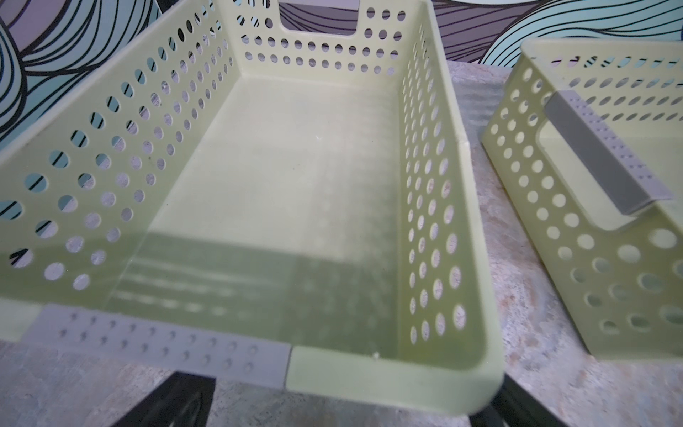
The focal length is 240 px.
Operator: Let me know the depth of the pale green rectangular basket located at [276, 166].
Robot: Close to 0.216 m.
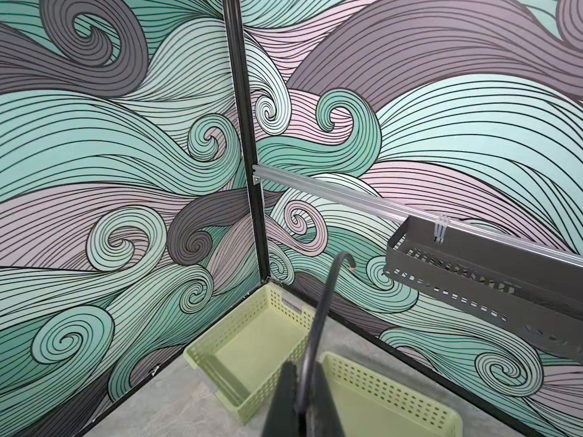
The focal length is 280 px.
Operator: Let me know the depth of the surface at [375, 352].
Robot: Close to 0.766 m.
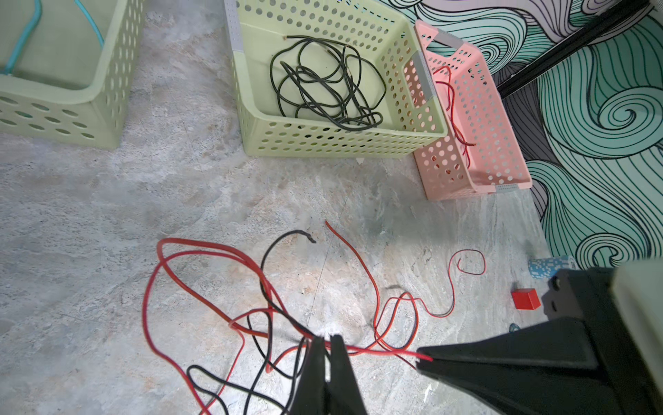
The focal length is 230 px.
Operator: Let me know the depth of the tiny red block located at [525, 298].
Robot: Close to 0.431 m.
